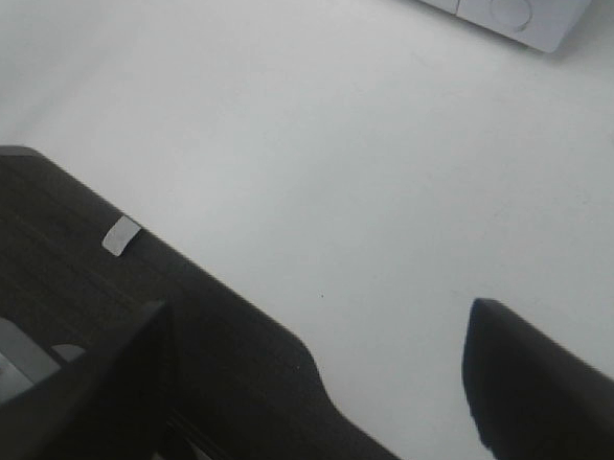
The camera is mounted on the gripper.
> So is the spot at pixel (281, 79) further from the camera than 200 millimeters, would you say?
yes
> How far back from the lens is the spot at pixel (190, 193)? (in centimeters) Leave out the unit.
44.7
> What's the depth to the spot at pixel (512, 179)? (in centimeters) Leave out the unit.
41.5
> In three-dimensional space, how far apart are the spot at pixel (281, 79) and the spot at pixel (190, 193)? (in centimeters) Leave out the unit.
13.8
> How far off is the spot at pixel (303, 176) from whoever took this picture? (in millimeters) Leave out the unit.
439
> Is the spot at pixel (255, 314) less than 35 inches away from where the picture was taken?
yes
